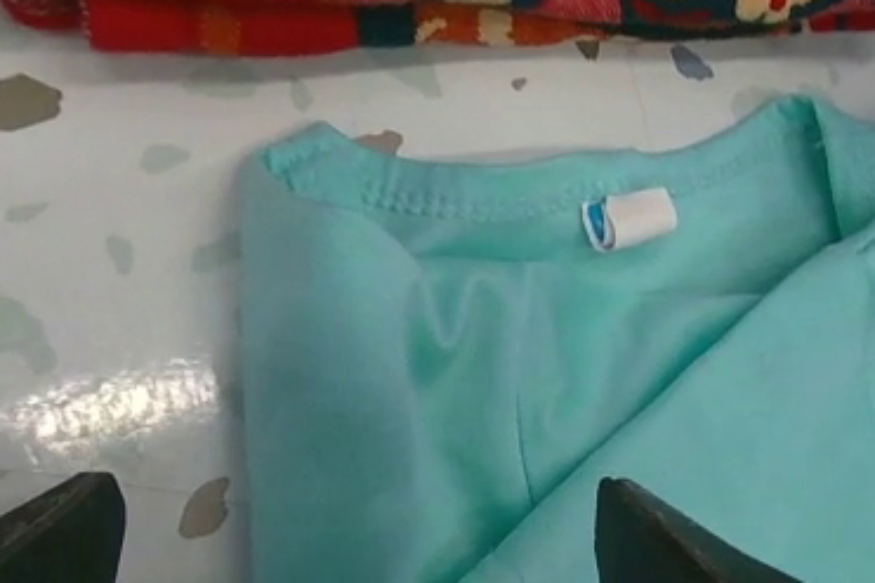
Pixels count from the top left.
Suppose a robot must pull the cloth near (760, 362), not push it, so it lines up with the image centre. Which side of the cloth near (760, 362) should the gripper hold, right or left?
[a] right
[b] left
b
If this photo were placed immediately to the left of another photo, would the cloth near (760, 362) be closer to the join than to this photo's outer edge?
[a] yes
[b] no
a
